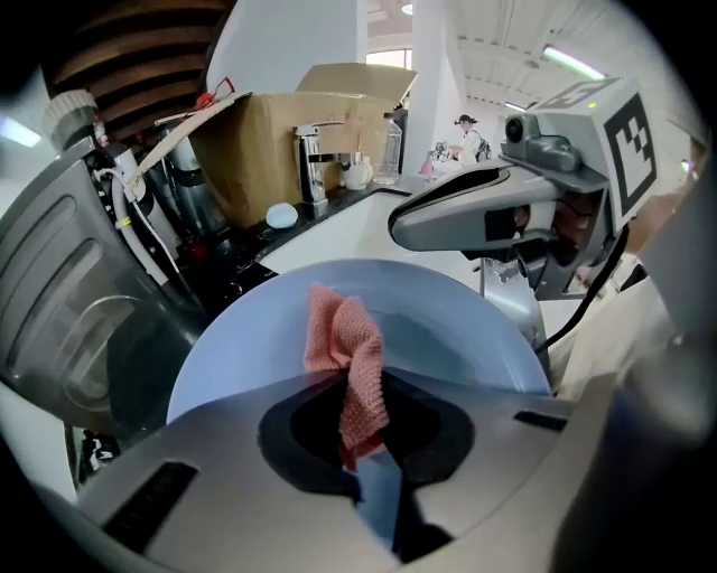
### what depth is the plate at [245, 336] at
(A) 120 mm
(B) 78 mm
(A) 120 mm

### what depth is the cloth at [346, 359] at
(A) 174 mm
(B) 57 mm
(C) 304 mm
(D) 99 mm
(D) 99 mm

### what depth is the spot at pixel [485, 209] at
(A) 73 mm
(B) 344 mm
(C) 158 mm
(A) 73 mm

